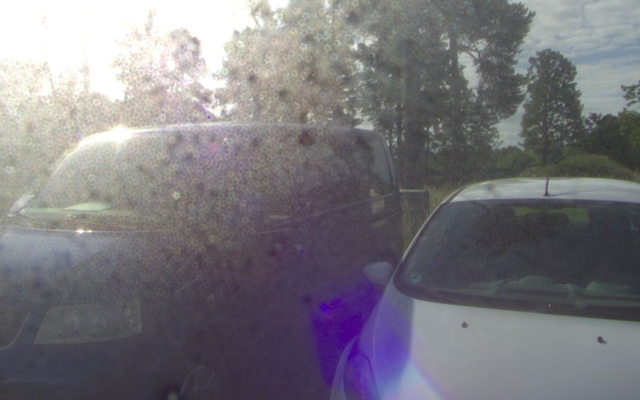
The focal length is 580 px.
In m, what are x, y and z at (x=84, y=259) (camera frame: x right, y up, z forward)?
(-1.19, -0.29, 2.80)

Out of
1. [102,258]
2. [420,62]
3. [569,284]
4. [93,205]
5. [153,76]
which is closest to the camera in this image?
[102,258]

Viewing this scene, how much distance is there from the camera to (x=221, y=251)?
3282 mm

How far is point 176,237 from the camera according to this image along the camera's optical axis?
9.79ft

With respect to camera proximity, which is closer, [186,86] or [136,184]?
[136,184]

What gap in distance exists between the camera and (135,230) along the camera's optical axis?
304cm

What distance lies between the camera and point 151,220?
3.13 m

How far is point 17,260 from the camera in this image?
9.40 feet

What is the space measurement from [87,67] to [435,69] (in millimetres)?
24967

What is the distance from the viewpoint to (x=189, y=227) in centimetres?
313

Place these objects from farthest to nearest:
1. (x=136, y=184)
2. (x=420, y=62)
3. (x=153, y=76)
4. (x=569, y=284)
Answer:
(x=153, y=76) > (x=420, y=62) > (x=136, y=184) > (x=569, y=284)

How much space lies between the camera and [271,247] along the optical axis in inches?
147

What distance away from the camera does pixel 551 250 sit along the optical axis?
4.70 metres

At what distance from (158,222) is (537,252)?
269cm

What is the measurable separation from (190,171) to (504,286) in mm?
2626

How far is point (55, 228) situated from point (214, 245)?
927 mm

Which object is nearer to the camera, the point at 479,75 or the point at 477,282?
the point at 477,282

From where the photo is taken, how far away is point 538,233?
484 cm

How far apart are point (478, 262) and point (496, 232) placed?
23cm

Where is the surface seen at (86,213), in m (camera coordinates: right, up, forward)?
(-1.38, -0.08, 3.30)

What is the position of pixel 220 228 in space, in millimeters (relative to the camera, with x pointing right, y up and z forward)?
(-572, -157, 3260)

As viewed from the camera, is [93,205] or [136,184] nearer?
[93,205]

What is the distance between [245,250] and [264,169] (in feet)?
3.63
